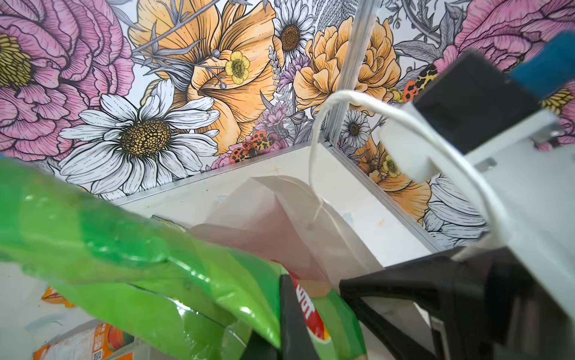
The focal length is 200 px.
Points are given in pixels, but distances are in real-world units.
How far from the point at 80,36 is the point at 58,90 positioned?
97mm

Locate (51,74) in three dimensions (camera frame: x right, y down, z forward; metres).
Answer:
(-0.372, -0.149, 0.326)

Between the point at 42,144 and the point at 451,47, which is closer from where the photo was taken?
the point at 42,144

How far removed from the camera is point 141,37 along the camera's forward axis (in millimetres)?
352

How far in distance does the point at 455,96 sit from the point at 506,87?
1.3cm

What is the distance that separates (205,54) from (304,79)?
0.271 meters

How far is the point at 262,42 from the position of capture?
457 mm

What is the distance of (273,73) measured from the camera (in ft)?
1.692

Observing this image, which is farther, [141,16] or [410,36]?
[410,36]

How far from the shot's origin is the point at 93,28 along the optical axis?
1.048 ft

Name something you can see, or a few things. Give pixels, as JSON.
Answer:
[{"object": "white cord handle", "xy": [314, 139]}]

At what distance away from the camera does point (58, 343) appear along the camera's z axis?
0.952 ft

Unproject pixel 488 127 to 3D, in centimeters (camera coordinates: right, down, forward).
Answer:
(7.2, -1.5, 7.0)

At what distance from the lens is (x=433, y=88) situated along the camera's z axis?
8.2 centimetres

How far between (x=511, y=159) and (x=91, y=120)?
55.3cm

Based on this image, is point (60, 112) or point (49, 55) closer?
point (49, 55)

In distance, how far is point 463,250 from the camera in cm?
9.9

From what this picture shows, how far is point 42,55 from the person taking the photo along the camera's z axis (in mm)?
310
